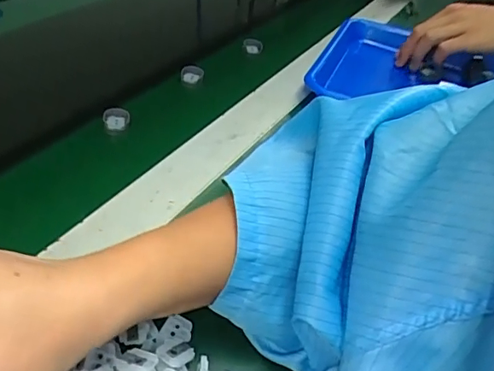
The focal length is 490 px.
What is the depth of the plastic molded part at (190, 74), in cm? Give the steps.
Edges: (180, 74), (203, 74)
Actual span ≈ 2.7 cm
Span in pixels = 203 - 180 = 23 px
Distance = focal length · actual span / span in pixels = 490 · 2.7 / 23 = 57.5 cm
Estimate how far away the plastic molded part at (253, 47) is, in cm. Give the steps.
Edges: (242, 46), (262, 46)
Actual span ≈ 2.6 cm
Span in pixels = 262 - 242 = 20 px
Distance = focal length · actual span / span in pixels = 490 · 2.6 / 20 = 63.7 cm
